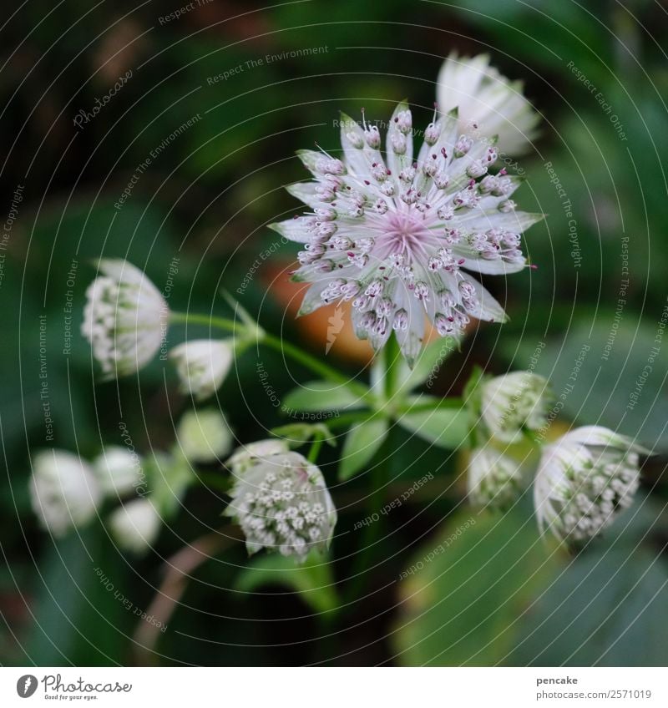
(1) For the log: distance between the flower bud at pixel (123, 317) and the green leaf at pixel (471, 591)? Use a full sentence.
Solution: The actual distance between the flower bud at pixel (123, 317) and the green leaf at pixel (471, 591) is close to 62 millimetres.
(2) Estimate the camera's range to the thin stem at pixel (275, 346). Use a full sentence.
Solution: The depth of the thin stem at pixel (275, 346) is 137 millimetres.
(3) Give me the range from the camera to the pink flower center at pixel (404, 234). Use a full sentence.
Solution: From where the picture was taken, the pink flower center at pixel (404, 234) is about 123 millimetres away.
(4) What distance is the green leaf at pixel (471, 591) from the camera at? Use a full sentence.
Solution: The range from the camera to the green leaf at pixel (471, 591) is 159 millimetres.
